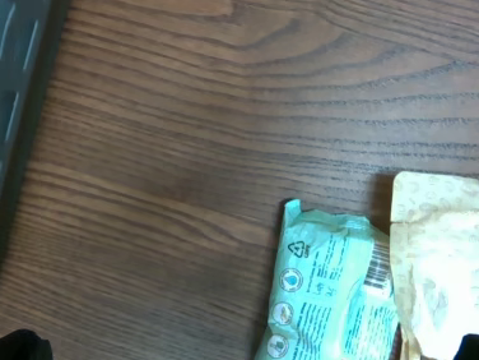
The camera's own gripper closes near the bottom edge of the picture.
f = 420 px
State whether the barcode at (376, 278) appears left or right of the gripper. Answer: right
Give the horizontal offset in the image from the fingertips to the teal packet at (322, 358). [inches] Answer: 1.7 inches right
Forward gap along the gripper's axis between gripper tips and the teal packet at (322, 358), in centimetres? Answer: around 9.6 centimetres
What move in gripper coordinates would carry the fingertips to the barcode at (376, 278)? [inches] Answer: 2.8 inches right, 2.5 inches down and 4.6 inches forward
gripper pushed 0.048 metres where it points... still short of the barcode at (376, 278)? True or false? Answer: true
